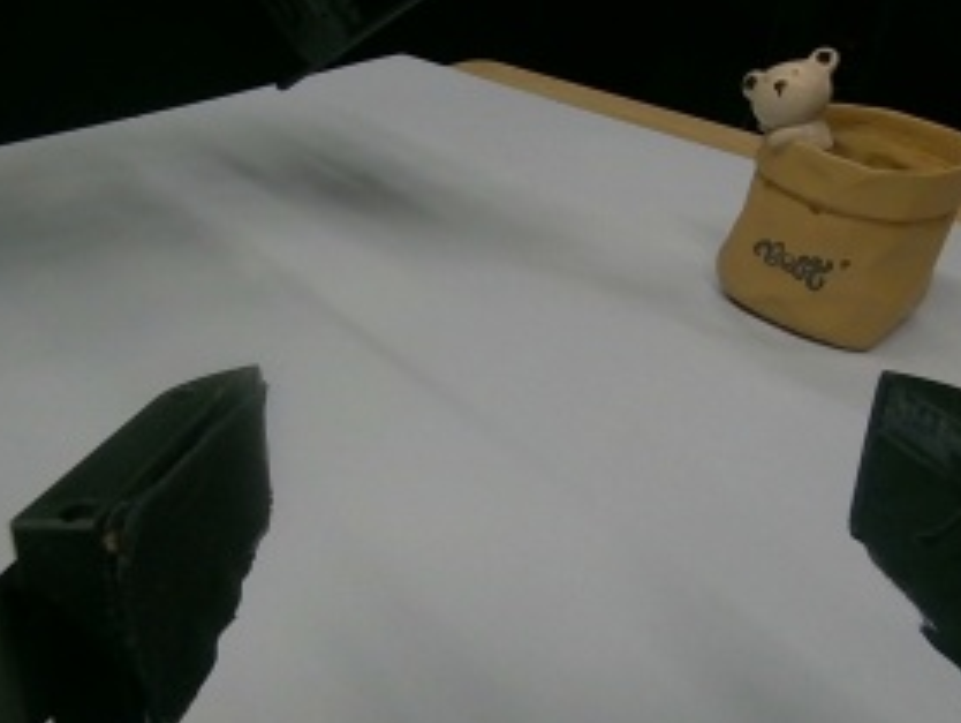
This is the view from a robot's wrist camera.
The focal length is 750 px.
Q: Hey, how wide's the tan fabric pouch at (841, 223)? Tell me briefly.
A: Somewhere near 7.2 centimetres.
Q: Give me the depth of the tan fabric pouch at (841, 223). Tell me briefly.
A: 27.8 centimetres.
